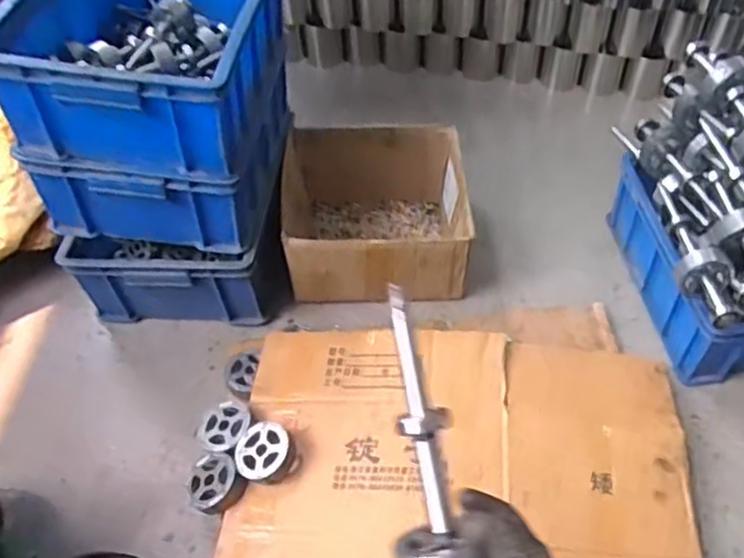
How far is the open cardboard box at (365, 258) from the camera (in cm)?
117.5
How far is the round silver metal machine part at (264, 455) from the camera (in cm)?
89.9
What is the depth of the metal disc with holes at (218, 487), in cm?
88.1
